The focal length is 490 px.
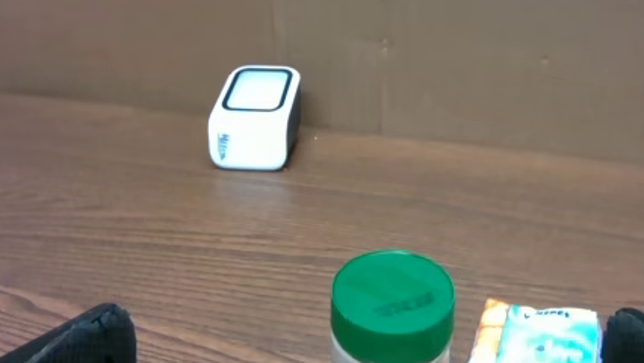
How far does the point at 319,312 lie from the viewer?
1.195 feet

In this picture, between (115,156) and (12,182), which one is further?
(115,156)

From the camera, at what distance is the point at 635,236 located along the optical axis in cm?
42.0

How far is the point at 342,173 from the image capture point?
55.5cm

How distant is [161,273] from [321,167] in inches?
8.66

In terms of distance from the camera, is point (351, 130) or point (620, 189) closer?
point (620, 189)

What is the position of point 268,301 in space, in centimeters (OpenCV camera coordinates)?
(-3.8, 8.9, 37.7)

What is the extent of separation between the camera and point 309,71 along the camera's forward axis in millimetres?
650

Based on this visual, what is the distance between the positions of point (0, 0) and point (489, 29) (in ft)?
2.454

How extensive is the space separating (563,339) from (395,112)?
41.5 centimetres

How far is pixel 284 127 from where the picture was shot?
1.772ft

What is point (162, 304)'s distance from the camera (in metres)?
0.382

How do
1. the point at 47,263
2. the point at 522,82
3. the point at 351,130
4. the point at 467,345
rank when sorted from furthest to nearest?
the point at 351,130 → the point at 522,82 → the point at 47,263 → the point at 467,345

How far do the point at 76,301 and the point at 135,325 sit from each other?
60 millimetres

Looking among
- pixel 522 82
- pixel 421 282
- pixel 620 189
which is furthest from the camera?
pixel 522 82

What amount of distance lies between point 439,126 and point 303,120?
191 mm

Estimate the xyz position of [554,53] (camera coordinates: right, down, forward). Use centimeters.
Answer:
(26.3, -14.4, 52.3)

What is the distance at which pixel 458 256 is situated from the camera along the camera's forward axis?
410 mm

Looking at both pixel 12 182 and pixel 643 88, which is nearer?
pixel 643 88

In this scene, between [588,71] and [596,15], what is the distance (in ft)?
0.204

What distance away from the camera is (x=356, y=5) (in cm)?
58.5

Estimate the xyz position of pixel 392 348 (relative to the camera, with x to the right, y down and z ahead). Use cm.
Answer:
(3.5, 8.1, 24.0)

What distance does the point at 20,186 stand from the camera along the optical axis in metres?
0.560
